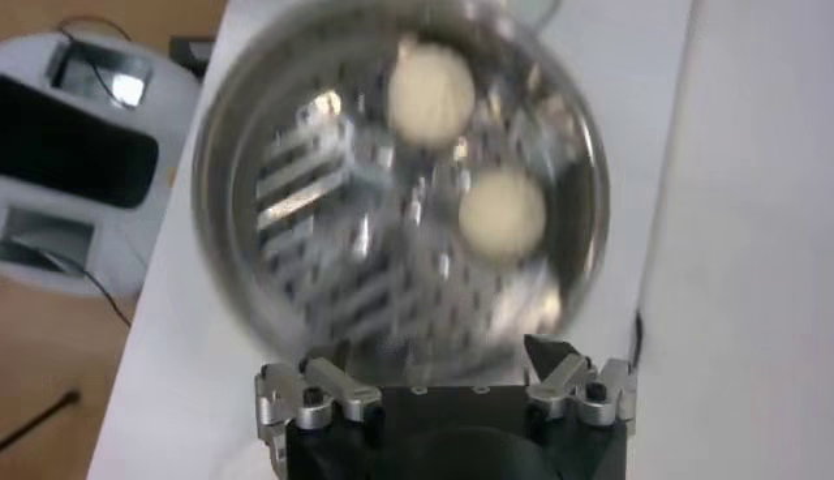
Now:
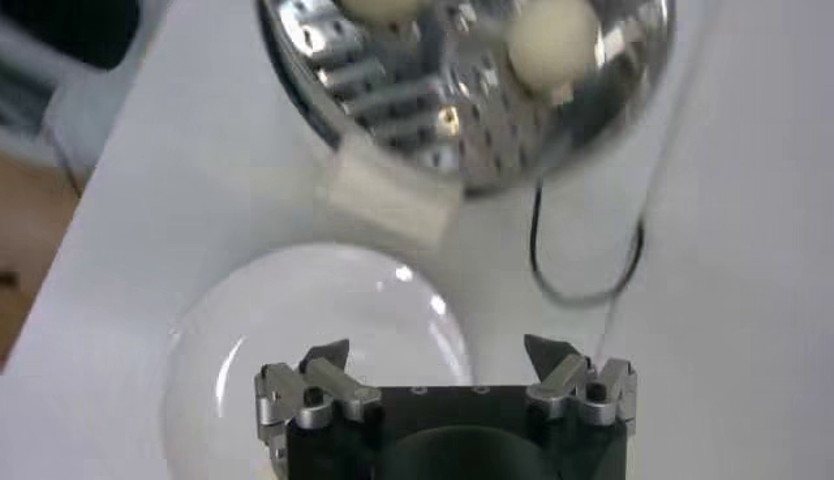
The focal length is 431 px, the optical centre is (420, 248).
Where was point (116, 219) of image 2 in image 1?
[144, 404]
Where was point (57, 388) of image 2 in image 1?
out of view
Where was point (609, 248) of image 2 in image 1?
[608, 347]
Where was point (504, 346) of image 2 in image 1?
hidden
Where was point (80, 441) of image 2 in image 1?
out of view
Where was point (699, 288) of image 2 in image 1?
[711, 371]
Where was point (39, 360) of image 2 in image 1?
out of view
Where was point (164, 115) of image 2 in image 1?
[174, 304]
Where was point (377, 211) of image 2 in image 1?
hidden
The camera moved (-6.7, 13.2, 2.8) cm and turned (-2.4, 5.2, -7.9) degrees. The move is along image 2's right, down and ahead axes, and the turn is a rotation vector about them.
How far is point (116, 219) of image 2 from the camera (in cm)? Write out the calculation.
In image 1: (144, 404)
Lens distortion: small
Corrected for the turn = (144, 404) rotated by (2.4, -5.2, 7.9) degrees = (70, 350)
Shift in y = 350 - 219 = 131 px
Pixels from centre = 350 - 248 = 102 px
Depth = (focal length × move down - pixels from centre × move ahead) / shift = (431 × 13.2 - 102 × 2.8) / 131 = (5689.2 - 285.6) / 131 = 5403.6 / 131 = 41.2 cm
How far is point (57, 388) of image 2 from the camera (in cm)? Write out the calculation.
In image 1: out of view, so can't triangulate
Estimated depth ≈ 39.6 cm
